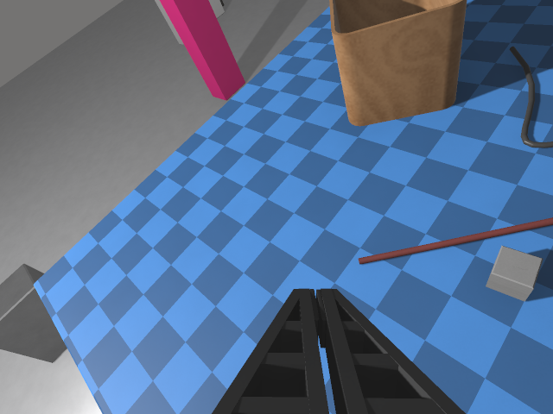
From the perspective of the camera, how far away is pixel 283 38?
203.6 centimetres

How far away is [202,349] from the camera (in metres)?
0.22

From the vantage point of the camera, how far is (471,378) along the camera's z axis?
166 mm

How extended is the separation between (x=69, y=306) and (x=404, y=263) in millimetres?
272

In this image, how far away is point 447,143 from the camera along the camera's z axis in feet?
0.83

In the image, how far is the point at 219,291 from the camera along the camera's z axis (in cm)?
24.2

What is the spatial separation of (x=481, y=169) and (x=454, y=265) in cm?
7.9

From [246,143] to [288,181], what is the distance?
7.6 cm

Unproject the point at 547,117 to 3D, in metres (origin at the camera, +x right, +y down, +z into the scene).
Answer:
(0.197, -0.065, 0.240)

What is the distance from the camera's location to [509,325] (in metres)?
0.17

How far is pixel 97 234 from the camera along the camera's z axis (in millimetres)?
326

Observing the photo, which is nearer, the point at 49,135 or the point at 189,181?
the point at 189,181

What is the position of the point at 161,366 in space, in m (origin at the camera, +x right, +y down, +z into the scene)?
(-0.078, 0.108, 0.222)

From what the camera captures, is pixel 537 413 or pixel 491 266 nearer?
pixel 537 413

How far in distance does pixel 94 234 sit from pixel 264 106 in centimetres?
21.9

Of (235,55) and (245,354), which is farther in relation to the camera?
(235,55)

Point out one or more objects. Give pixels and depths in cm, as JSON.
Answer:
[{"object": "bin", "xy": [397, 56], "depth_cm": 24.2}, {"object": "block", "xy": [514, 272], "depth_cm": 17.0}]

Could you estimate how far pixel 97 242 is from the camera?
1.043ft
